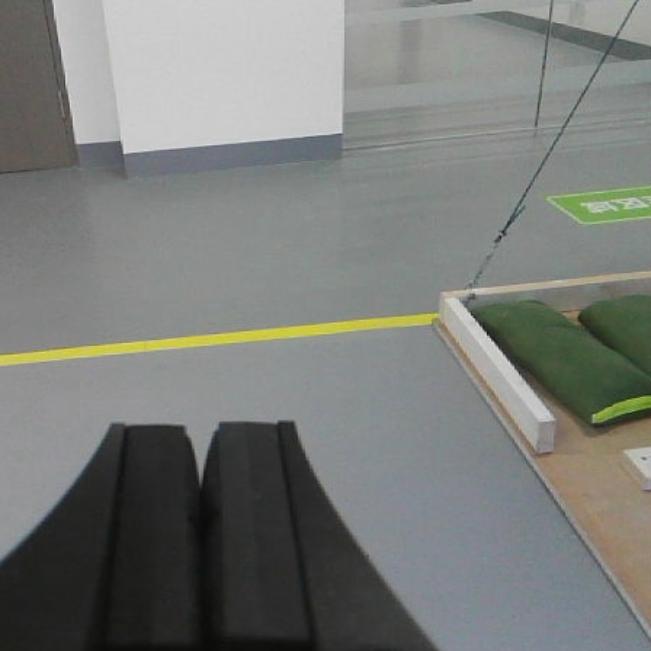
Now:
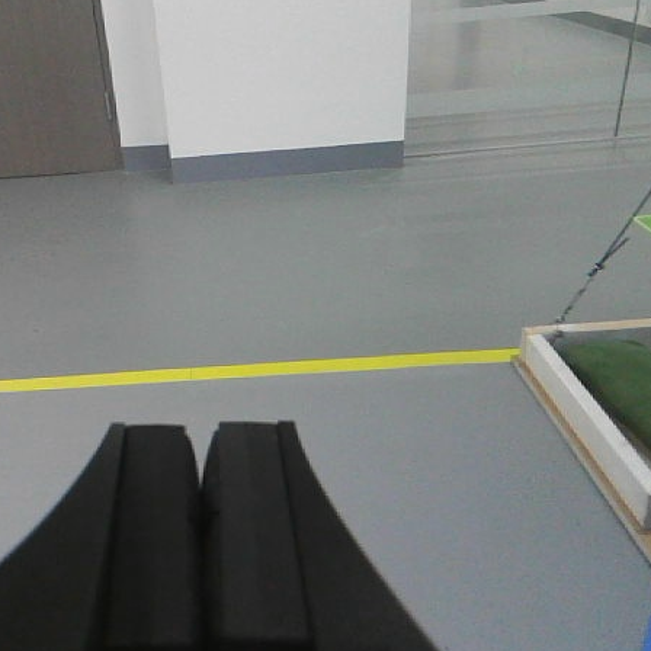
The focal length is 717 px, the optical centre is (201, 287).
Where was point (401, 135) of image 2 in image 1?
[340, 129]
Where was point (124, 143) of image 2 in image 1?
[78, 140]
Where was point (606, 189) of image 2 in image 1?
[525, 174]
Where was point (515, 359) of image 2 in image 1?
[435, 321]
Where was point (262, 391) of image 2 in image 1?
[211, 357]
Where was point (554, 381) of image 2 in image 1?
[467, 336]
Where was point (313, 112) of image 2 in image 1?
[257, 108]
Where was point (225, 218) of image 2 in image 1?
[177, 208]
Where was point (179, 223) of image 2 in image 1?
[133, 213]
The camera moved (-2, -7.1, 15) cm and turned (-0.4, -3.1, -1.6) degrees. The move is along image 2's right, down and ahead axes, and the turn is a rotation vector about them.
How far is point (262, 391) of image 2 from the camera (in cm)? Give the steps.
Same point in image 1: (211, 357)
Lens distortion: small
With the camera's turn undone = (211, 357) rotated by (0.4, 3.1, 1.6) degrees = (248, 353)
Parallax in y = 353 - 391 = -38 px
Pixels from centre = 353 - 287 = 66 px
Depth = (focal length * move down - pixels from centre * move ahead) / parallax = (717 * (-7.1) - 66 * 15) / (-38) = (-5090.7 - 990) / (-38) = -6080.7 / (-38) = 160.0 cm
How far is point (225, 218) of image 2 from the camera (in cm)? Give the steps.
Same point in image 1: (177, 208)
Lens distortion: small
With the camera's turn undone = (177, 208) rotated by (0.4, 3.1, 1.6) degrees = (218, 203)
Parallax in y = 203 - 218 = -15 px
Pixels from centre = 203 - 287 = -84 px
Depth = (focal length * move down - pixels from centre * move ahead) / parallax = (717 * (-7.1) - (-84) * 15) / (-15) = (-5090.7 - (-1260)) / (-15) = -3830.7 / (-15) = 255.4 cm
